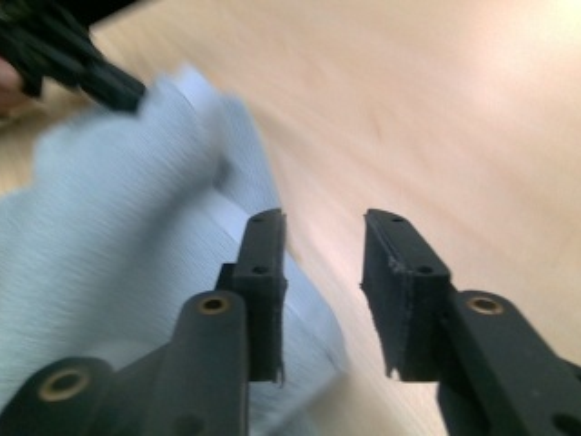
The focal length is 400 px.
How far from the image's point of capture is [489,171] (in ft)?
0.726

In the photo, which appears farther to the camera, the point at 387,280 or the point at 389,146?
the point at 389,146

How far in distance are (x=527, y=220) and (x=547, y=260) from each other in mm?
24

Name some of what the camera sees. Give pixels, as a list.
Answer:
- towel (106, 237)

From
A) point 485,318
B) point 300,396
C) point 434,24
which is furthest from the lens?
point 434,24

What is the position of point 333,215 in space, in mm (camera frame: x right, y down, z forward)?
(25, -2, 226)

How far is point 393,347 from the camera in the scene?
82 mm

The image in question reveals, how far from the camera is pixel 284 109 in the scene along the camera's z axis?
0.969 ft

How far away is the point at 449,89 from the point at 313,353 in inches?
7.90

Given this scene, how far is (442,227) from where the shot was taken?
0.206 metres

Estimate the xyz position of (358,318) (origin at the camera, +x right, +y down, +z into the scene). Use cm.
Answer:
(3.2, 4.8, 18.8)

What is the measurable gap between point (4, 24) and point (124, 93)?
0.088 meters

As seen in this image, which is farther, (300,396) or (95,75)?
(95,75)

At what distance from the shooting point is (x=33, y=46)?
27.5cm

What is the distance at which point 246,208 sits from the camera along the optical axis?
23.7cm

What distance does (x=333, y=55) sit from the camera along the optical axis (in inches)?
12.81

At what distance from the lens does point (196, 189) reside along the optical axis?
0.225 metres

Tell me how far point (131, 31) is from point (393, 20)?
0.962ft
